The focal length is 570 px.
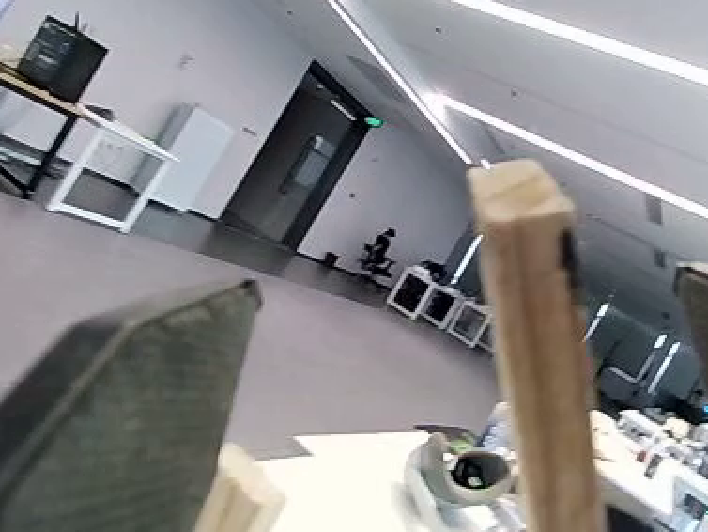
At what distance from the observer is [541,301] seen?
0.100 m

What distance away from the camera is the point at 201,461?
0.266ft

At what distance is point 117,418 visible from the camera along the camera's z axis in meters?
0.065

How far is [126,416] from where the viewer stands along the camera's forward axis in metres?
0.066

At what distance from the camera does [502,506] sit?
2.691 ft

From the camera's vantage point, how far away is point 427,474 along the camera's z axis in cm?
74.5

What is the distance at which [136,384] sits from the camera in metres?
0.067

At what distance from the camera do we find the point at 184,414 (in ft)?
0.251

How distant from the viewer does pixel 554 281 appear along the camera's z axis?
9.4 cm
